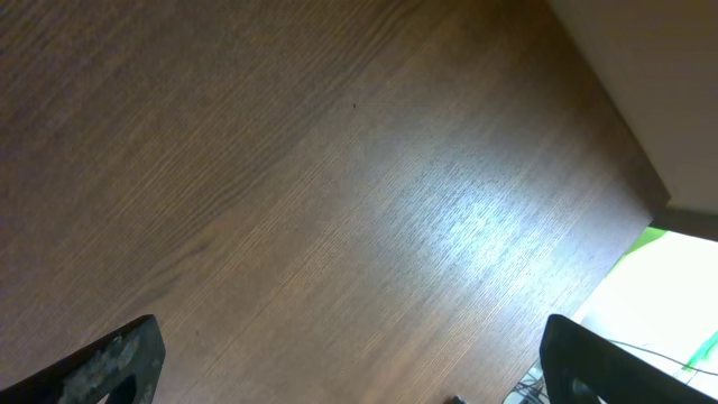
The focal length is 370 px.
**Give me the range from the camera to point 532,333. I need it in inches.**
Approximately 16.7in.

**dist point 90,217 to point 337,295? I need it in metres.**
Approximately 0.213m.

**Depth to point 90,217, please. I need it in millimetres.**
Approximately 276mm.

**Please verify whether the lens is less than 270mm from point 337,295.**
Nope.

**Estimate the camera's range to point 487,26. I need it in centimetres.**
Approximately 33.6cm.

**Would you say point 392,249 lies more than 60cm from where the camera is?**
Nope.

